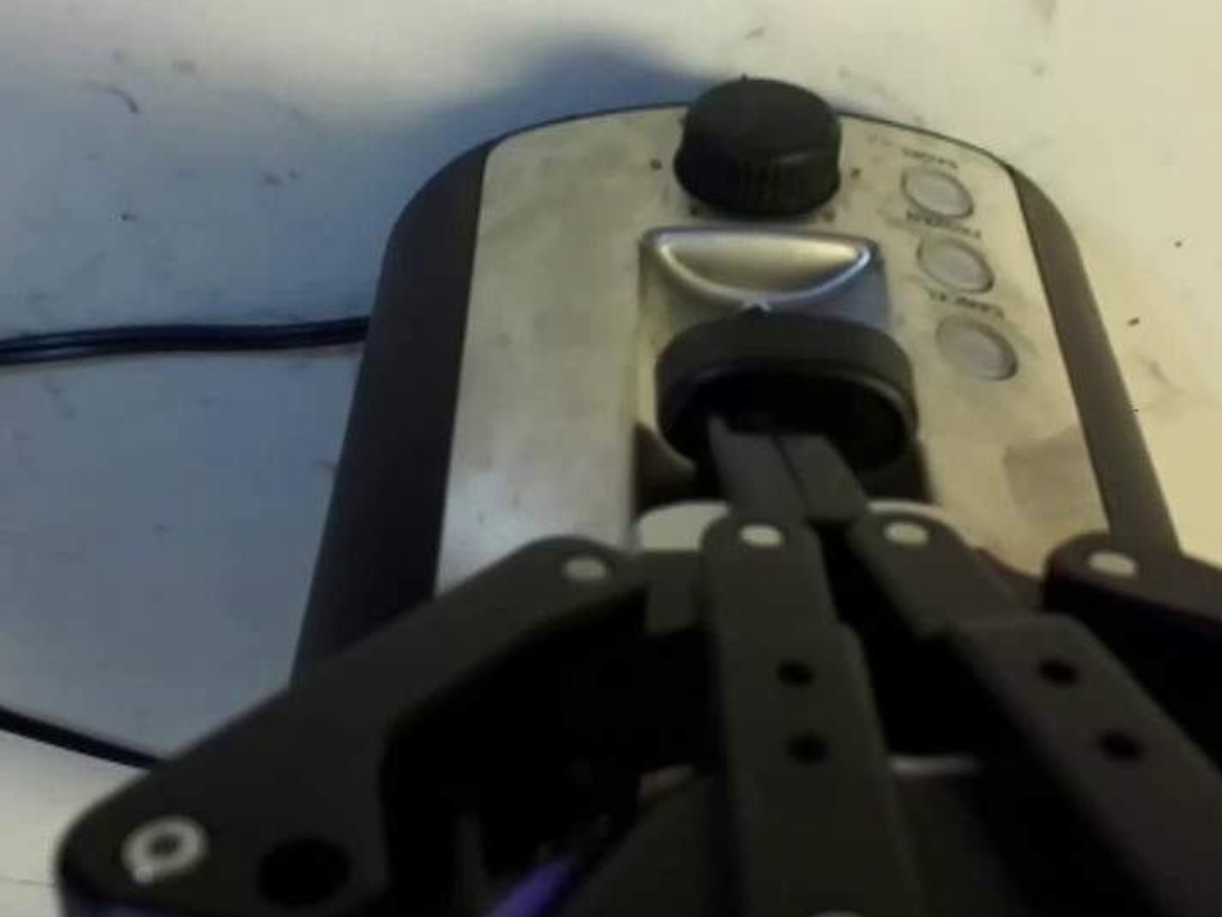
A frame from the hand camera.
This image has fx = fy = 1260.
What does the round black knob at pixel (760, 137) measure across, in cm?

2.7 centimetres

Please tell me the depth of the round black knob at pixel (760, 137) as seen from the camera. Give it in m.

0.213 metres

